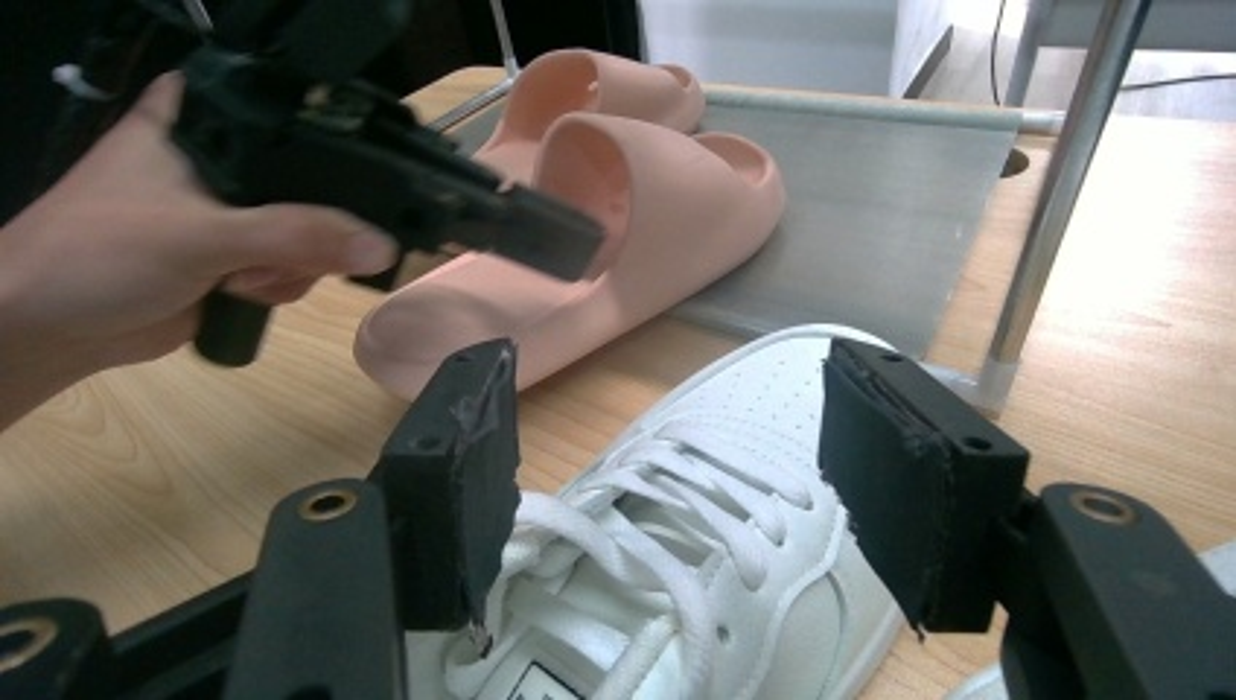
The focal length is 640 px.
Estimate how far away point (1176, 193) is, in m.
0.34
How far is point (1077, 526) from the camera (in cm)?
6.1
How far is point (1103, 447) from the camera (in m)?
0.23
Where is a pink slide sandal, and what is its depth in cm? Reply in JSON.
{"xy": [578, 80], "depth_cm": 42.3}
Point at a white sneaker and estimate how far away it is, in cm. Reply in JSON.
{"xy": [689, 587], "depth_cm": 12.0}
